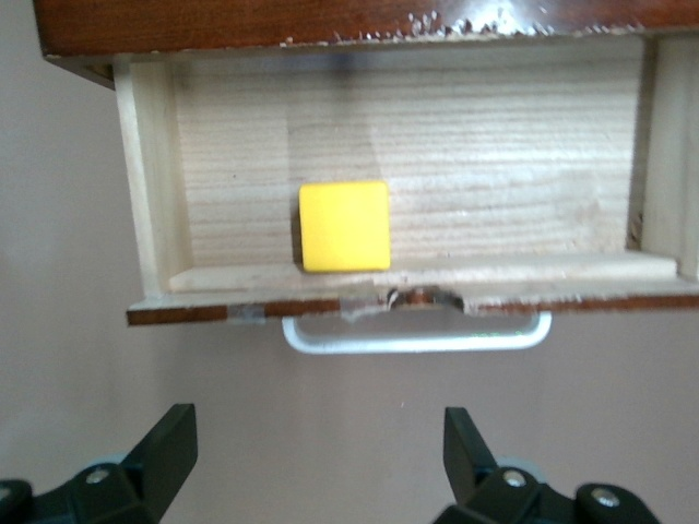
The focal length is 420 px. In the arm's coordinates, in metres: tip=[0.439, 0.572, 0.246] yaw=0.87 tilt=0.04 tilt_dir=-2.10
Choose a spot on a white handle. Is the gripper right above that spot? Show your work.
White handle: pixel (415, 341)
Where the gripper would land: (340, 337)
Gap right in the image ≈ 0.047 m
Gap up in the image ≈ -0.003 m
Image right, in the arm's axes = (cos(yaw), sin(yaw)) = (cos(0.87), sin(0.87)) = (0.645, 0.764)
Image up, in the arm's axes = (-sin(yaw), cos(yaw)) = (-0.764, 0.645)
Move = gap right × image right + gap up × image up = 0.047 × (0.645, 0.764) + (-0.003) × (-0.764, 0.645) = (0.033, 0.034) m
New position = tip + move = (0.439, 0.572) + (0.033, 0.034) = (0.472, 0.606) m
Length of the move = √(0.033² + 0.034²) = 0.047 m
Lined up (within 0.02 m)? 0.047 ≥ 0.02, so no
